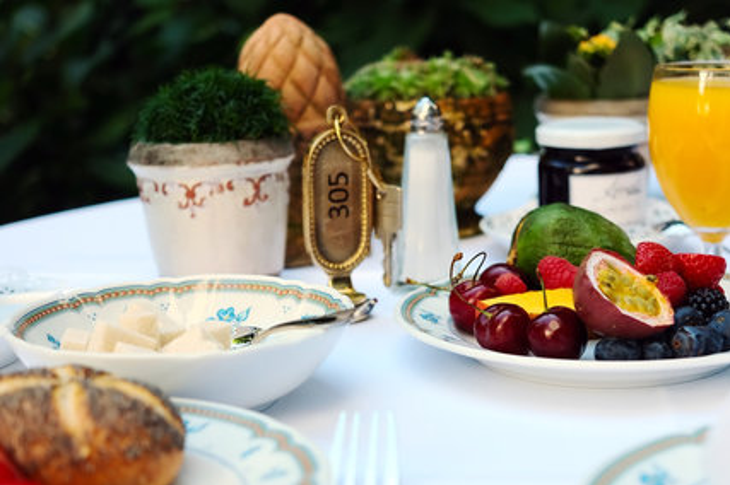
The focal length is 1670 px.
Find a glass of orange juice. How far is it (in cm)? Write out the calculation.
Location: (717, 139)
Opposite edges: (708, 250), (722, 62)
Size in the image = sqrt((722 - 708)**2 + (250 - 62)**2) = 189 px
Physical size ~ 11.1 cm
Distance from the camera = focal length * physical size / size in the image = 1670 * 11.1 / 189 = 98.1 cm
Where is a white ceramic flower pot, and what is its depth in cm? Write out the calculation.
Location: (214, 205)
Opposite edges: (137, 186), (286, 221)
Size in the image = sqrt((286 - 137)**2 + (221 - 186)**2) = 153 px
Physical size ~ 8.8 cm
Distance from the camera = focal length * physical size / size in the image = 1670 * 8.8 / 153 = 96.1 cm
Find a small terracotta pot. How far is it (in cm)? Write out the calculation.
Location: (464, 135)
Opposite edges: (351, 118), (506, 159)
Size in the image = sqrt((506 - 351)**2 + (159 - 118)**2) = 160 px
Physical size ~ 10.5 cm
Distance from the camera = focal length * physical size / size in the image = 1670 * 10.5 / 160 = 109.6 cm
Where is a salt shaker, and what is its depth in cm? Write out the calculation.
Location: (426, 200)
Opposite edges: (426, 282), (428, 98)
Size in the image = sqrt((428 - 426)**2 + (282 - 98)**2) = 184 px
Physical size ~ 10.9 cm
Distance from the camera = focal length * physical size / size in the image = 1670 * 10.9 / 184 = 98.9 cm
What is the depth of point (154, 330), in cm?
78.8
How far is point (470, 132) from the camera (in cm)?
107.9
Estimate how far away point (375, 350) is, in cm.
85.7
